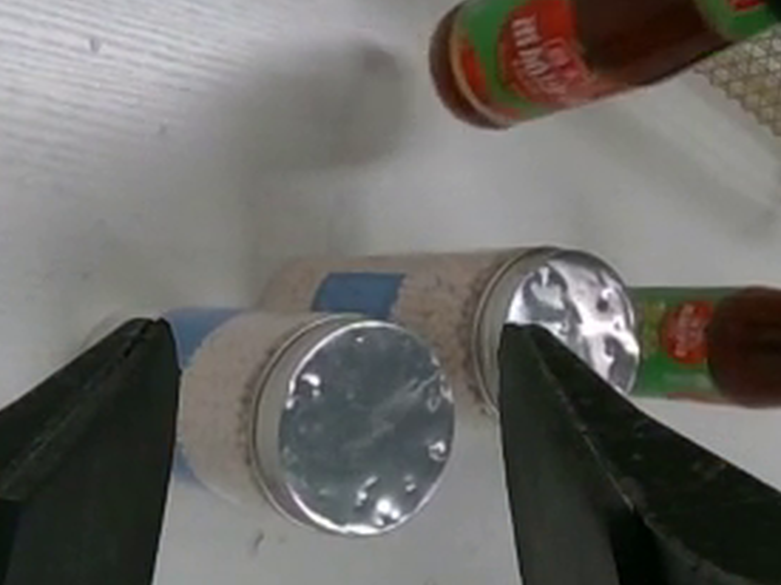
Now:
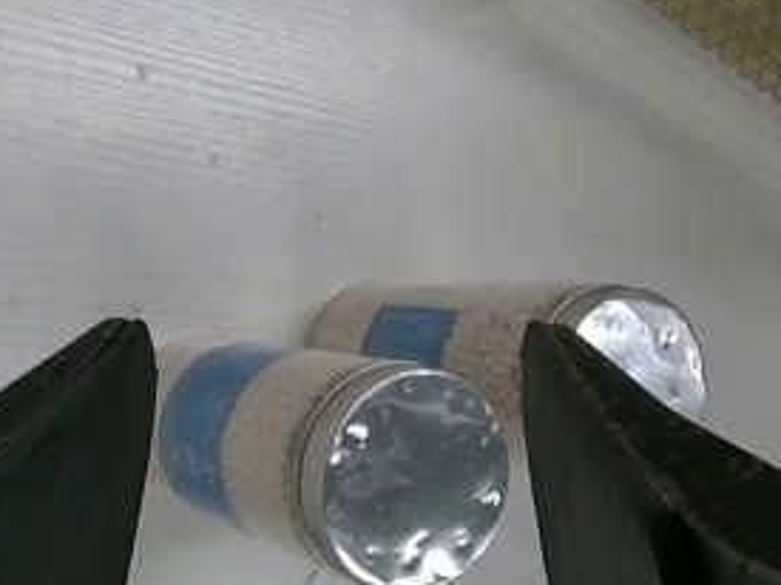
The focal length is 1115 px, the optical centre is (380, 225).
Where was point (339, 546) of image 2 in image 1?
[293, 489]
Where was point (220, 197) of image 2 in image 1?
[170, 168]
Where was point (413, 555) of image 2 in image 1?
[363, 498]
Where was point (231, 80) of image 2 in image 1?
[182, 55]
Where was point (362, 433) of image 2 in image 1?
[315, 380]
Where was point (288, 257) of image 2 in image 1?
[237, 228]
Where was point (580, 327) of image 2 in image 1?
[523, 286]
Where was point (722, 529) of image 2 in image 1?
on the gripper
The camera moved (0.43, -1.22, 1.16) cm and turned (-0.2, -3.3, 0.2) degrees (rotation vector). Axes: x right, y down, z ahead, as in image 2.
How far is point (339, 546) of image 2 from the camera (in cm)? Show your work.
Same point in image 1: (293, 489)
Lens distortion: small
Corrected for the turn = (293, 489) rotated by (0.2, 3.3, -0.2) degrees = (358, 484)
Parallax in y = 484 - 546 = -62 px
Pixels from centre = 484 - 225 = 259 px
Depth = (focal length · move down - pixels from centre · move ahead) / parallax = (1115 · (-1.22) - 259 · 1.16) / (-62) = (-1360.3 - 300.44) / (-62) = -1660.74 / (-62) = 26.8 cm
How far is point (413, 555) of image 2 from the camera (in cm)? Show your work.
Same point in image 1: (363, 498)
Lens distortion: small
Corrected for the turn = (363, 498) rotated by (0.2, 3.3, -0.2) degrees = (428, 494)
Parallax in y = 494 - 555 = -61 px
Pixels from centre = 494 - 225 = 269 px
Depth = (focal length · move down - pixels from centre · move ahead) / parallax = (1115 · (-1.22) - 269 · 1.16) / (-61) = (-1360.3 - 312.04) / (-61) = -1672.34 / (-61) = 27.4 cm
